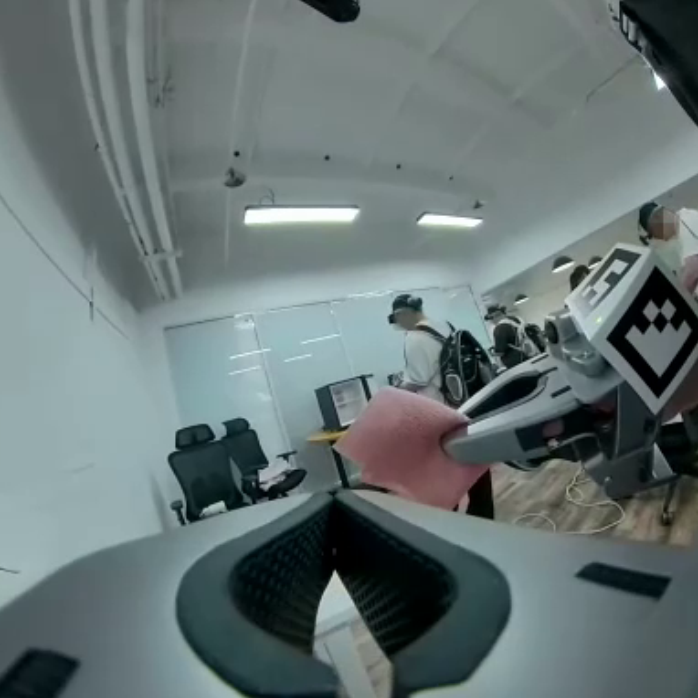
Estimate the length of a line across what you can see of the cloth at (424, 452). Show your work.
True size ~ 11.0 cm
Opposite edges: (356, 418), (479, 480)
Size in the image = sqrt((479 - 356)**2 + (480 - 418)**2) = 138 px
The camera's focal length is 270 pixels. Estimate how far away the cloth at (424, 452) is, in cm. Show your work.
Depth = focal length * true size / size in the image = 270 * 11.0 / 138 = 21.5 cm
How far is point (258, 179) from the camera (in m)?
2.55
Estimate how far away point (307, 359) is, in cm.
347.9
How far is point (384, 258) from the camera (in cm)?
423.3
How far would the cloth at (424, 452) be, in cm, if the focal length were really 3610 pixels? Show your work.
Depth = focal length * true size / size in the image = 3610 * 11.0 / 138 = 287.8 cm
